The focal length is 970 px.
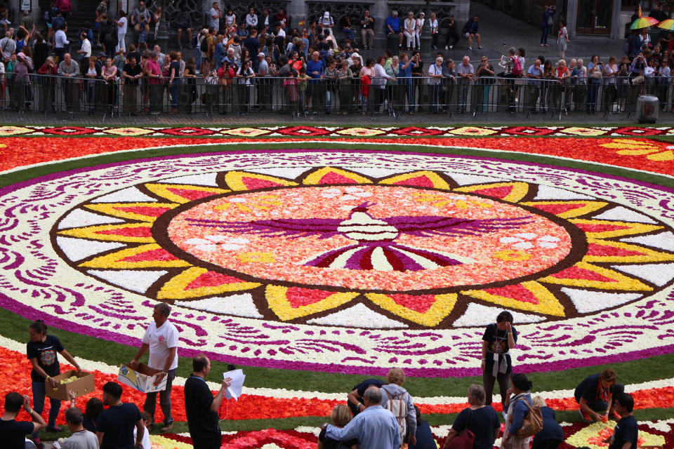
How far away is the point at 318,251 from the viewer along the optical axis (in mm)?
16250

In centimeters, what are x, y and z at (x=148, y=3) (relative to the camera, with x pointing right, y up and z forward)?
(-766, 897, 3950)

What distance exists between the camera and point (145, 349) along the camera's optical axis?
1033 centimetres

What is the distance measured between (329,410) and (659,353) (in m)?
4.63

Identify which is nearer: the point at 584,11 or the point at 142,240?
the point at 142,240

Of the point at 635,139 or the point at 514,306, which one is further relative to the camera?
the point at 635,139

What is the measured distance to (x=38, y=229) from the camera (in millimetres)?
17156

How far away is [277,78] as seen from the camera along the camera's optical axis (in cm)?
2838

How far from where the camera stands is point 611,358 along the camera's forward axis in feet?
40.3

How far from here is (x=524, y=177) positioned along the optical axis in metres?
22.0

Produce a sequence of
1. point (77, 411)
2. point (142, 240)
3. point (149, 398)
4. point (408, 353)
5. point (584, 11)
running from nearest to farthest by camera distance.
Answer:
point (77, 411)
point (149, 398)
point (408, 353)
point (142, 240)
point (584, 11)

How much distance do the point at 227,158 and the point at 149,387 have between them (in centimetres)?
1377

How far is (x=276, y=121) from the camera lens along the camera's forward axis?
28469 millimetres

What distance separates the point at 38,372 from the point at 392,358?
14.3 ft

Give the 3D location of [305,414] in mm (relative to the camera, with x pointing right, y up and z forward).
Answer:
(-343, -2049, 10453)

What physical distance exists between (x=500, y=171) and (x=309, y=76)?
8.40 metres

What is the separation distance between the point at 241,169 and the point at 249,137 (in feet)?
13.0

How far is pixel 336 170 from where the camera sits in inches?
880

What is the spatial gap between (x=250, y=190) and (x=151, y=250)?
4481mm

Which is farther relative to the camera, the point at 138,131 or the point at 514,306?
the point at 138,131

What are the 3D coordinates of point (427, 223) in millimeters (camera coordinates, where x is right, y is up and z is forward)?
(1688, 20, 18047)

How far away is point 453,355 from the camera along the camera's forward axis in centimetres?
1236

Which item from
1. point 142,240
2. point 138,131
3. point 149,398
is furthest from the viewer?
point 138,131
